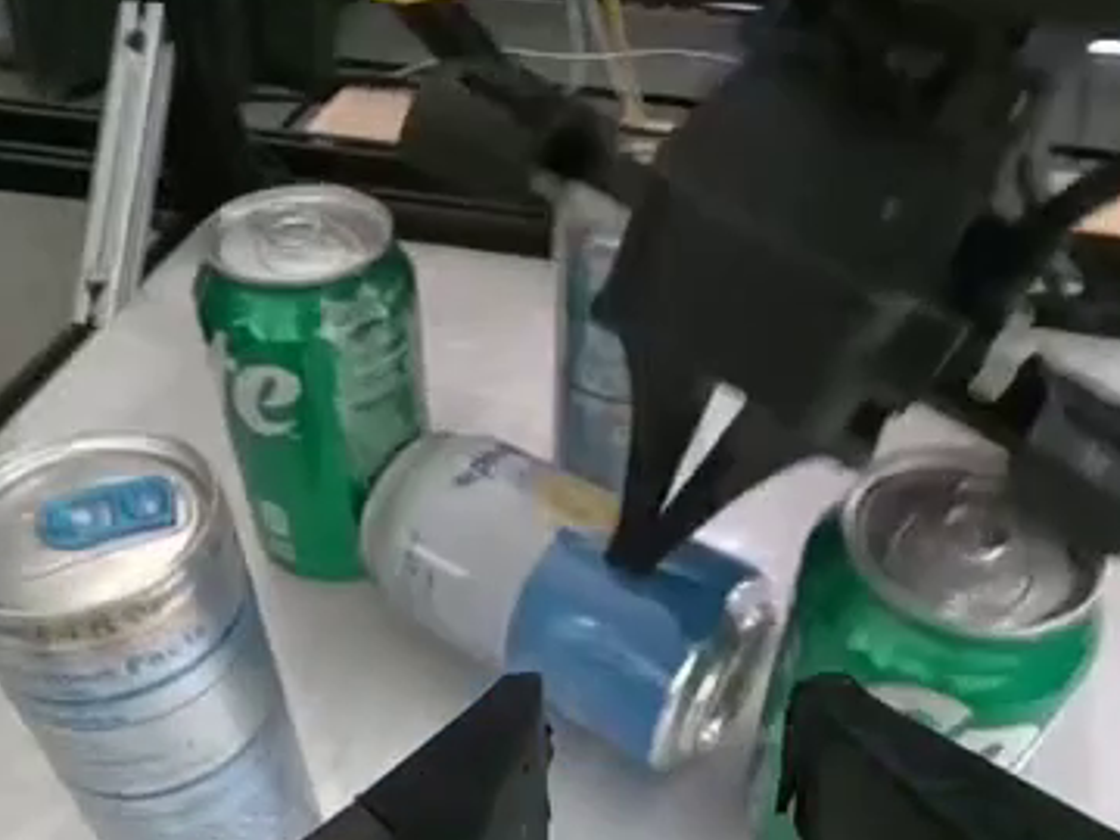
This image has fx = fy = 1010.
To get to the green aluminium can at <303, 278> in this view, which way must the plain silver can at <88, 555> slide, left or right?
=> right
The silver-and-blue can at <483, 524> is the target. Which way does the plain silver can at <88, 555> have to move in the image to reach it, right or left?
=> right
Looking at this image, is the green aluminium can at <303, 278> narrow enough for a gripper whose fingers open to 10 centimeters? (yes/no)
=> yes
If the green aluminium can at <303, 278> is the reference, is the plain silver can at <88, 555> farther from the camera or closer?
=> closer
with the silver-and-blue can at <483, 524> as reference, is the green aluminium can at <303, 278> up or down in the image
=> up
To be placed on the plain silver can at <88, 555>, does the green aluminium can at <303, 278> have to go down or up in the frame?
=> down
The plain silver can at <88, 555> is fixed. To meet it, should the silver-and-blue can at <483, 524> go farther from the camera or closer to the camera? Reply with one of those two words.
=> closer
